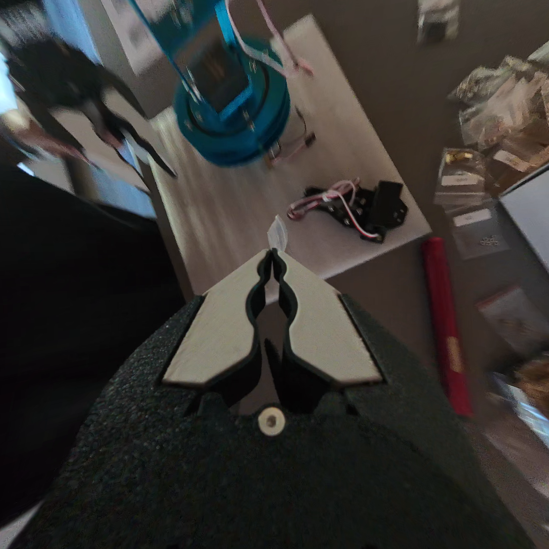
Let me know the depth of the point at (515, 336).
21.3cm

Of the two, the point at (278, 11) and the point at (411, 314), which is closest to the camera?
The point at (411, 314)

Let me know the depth of the point at (304, 132).
28.2cm

From where this photo was taken, how far away is the point at (43, 308)?
22.9cm

Estimate, in the real 3D scene, the distance from the point at (304, 132) to the point at (411, 314).
24.4cm

Tell me how far into the scene the point at (22, 371) sits, measured from the camera.
20.3cm

Depth estimate for the point at (541, 300), please.
21.2cm

What distance is there between the point at (43, 308) and the point at (278, 11)?
46.2cm

